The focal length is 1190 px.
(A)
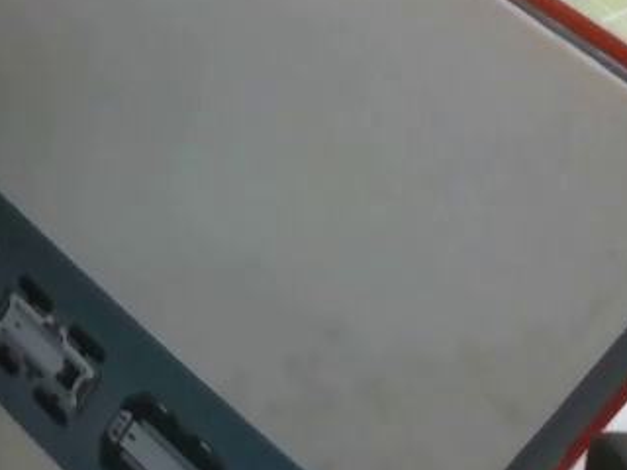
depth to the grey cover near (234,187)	9.2 in
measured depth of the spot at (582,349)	8.3 in
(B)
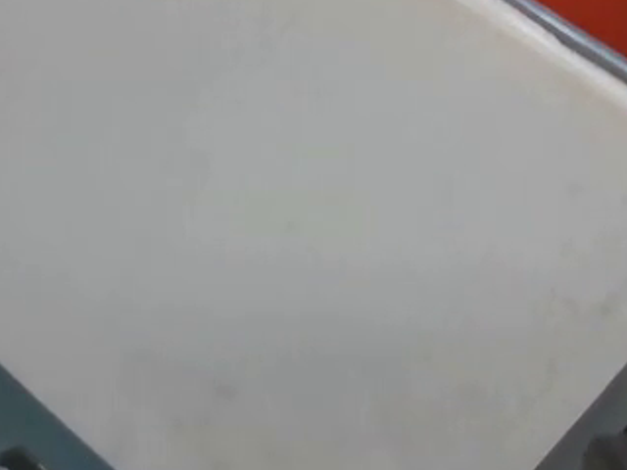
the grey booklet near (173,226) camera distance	7.1 in
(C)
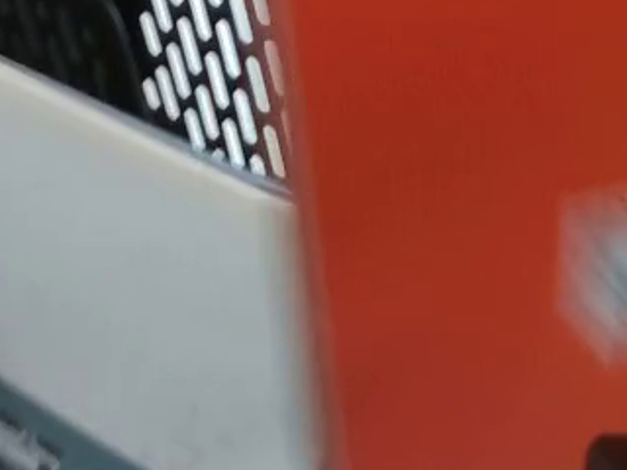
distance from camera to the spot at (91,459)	14.1 in
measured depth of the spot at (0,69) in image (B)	7.3 in
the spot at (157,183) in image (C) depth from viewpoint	12.2 in
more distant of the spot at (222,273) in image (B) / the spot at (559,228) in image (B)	the spot at (222,273) in image (B)
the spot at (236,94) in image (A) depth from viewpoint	9.1 in
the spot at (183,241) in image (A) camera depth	9.5 in
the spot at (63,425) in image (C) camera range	14.1 in
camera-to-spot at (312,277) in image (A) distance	9.1 in
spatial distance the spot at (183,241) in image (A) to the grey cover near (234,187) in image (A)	0.7 in
